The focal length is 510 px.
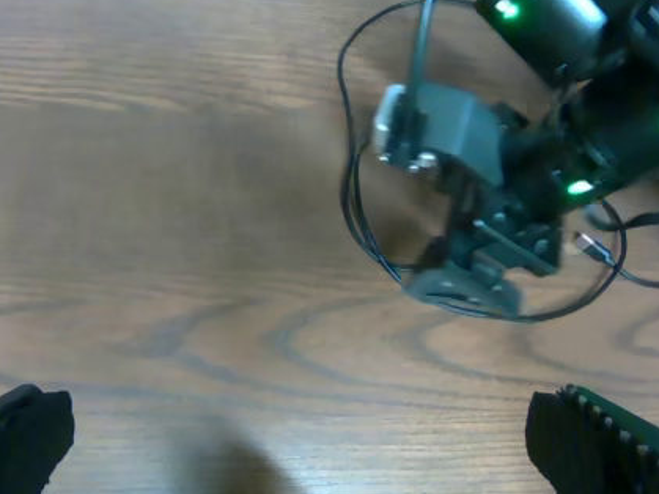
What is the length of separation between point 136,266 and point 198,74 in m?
0.197

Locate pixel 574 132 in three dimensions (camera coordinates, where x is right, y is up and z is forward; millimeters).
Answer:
(119, 56, 253)

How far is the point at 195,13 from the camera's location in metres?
0.505

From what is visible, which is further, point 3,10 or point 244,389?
point 3,10

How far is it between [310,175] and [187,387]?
0.210m

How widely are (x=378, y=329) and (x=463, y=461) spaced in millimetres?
119

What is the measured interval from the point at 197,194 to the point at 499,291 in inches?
10.36

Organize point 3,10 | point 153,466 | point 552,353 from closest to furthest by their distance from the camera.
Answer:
point 153,466 → point 552,353 → point 3,10

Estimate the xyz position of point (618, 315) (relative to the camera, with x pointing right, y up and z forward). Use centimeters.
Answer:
(25.6, -6.0, 46.5)

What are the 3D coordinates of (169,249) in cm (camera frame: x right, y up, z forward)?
(-13.5, -0.2, 42.1)

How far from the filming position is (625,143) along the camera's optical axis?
0.786 ft

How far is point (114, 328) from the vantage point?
39.4 centimetres

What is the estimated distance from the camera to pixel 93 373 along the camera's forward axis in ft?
1.249

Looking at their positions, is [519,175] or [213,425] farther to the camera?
[213,425]

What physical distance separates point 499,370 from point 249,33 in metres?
0.394

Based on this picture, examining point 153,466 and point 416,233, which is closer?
point 153,466

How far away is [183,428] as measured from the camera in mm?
379

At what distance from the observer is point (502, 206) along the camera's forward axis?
0.962 feet

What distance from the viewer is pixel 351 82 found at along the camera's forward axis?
504mm

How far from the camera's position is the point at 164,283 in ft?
1.349

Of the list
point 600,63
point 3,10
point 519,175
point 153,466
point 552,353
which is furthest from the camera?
point 3,10

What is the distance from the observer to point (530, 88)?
536 millimetres

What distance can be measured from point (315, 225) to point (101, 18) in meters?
0.300
